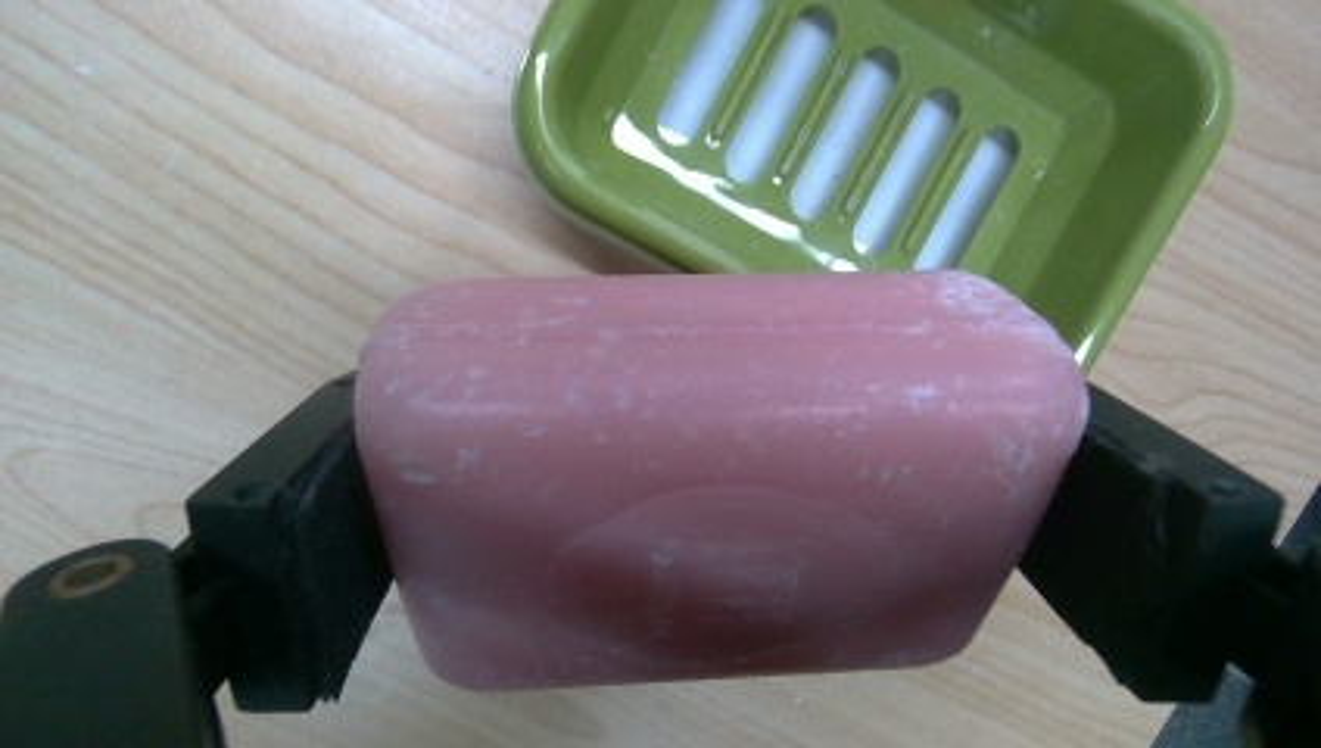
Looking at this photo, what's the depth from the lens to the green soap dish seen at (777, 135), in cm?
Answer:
The camera is 14.7 cm from the green soap dish seen at (777, 135).
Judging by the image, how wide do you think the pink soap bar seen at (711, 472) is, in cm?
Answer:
4.7 cm
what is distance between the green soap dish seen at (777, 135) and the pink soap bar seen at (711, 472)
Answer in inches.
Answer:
4.2 in or so.
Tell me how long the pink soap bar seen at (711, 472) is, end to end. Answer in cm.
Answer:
6.8 cm end to end.
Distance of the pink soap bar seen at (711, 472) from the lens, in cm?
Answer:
Somewhere near 6.3 cm.
